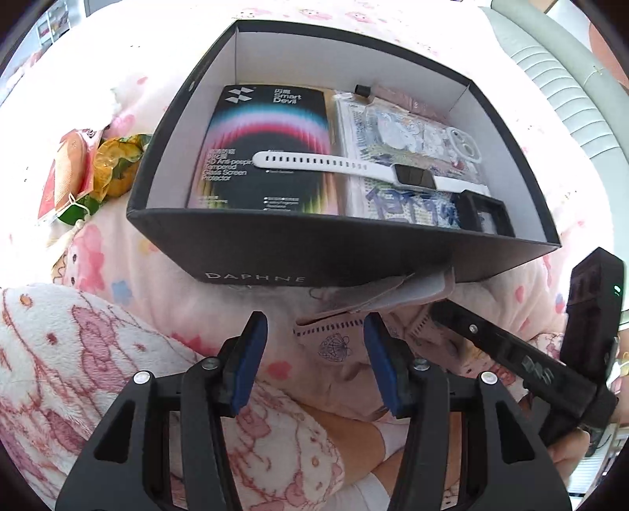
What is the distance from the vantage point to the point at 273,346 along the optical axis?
0.619 ft

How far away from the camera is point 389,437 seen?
19.6 centimetres

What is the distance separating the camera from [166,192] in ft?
0.409

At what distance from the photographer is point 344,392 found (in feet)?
0.614

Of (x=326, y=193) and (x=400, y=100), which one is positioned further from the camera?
(x=400, y=100)

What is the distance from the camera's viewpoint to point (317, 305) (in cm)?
20.7

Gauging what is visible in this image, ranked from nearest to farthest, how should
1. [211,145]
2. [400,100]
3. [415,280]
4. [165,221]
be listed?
1. [165,221]
2. [415,280]
3. [211,145]
4. [400,100]

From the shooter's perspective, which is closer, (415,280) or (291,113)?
(415,280)

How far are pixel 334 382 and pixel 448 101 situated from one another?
1.301 ft

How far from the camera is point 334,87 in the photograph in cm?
26.7

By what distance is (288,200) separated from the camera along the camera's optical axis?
0.613ft

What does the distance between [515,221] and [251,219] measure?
259mm

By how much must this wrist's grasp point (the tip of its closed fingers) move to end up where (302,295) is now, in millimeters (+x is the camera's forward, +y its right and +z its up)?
(77, -9, 2)

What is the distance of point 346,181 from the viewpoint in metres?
0.211

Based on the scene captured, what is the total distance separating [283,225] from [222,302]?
123 millimetres

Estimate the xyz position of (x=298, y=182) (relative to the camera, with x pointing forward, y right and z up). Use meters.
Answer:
(0.195, -0.012, 0.063)

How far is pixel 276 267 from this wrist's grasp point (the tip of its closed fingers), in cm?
4.2

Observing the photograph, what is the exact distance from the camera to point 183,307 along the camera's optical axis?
0.182 metres

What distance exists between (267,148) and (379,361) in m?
0.188

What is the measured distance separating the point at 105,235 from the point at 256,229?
0.206 metres

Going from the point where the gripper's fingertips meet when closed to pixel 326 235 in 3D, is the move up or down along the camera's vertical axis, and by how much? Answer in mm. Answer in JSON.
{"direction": "up", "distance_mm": 45}

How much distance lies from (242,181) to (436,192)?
18.6 centimetres

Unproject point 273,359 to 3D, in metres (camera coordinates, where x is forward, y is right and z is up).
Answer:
(0.186, -0.032, -0.083)

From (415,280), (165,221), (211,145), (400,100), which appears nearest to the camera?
(165,221)

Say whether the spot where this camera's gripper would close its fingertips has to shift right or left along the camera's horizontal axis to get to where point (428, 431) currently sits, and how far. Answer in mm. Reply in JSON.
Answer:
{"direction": "right", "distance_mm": 32}

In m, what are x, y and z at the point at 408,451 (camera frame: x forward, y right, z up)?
(0.047, 0.026, -0.053)
